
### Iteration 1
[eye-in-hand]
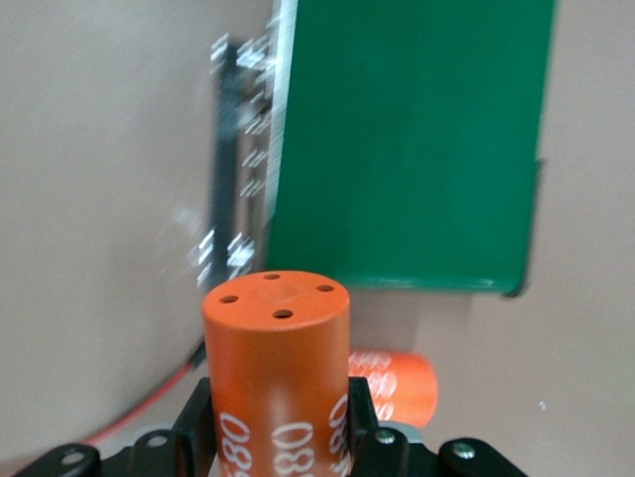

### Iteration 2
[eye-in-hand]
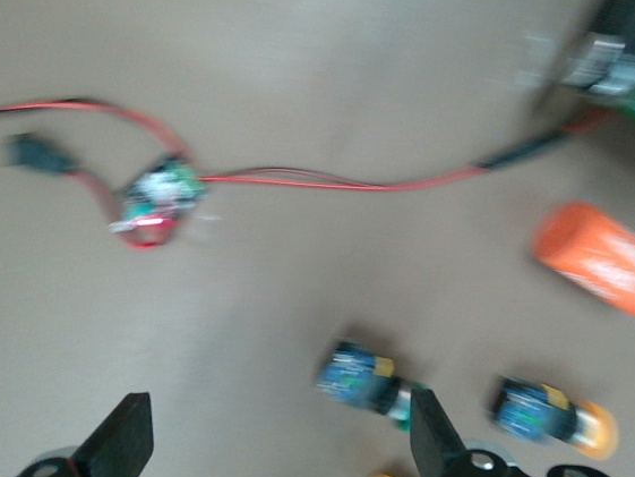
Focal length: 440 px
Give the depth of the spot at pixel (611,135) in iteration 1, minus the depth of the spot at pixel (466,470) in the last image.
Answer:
25.3 cm
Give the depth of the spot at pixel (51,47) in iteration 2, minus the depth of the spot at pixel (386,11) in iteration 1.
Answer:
6.6 cm
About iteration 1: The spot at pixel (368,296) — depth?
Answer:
approx. 29.8 cm
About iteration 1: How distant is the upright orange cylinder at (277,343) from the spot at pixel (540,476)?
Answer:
approx. 35.5 cm
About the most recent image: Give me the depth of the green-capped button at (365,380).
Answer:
approx. 31.1 cm
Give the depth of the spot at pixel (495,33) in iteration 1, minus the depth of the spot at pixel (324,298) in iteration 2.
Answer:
-9.8 cm
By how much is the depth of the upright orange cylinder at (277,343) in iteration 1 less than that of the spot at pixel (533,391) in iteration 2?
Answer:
21.7 cm
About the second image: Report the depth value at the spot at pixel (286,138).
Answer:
approx. 29.4 cm
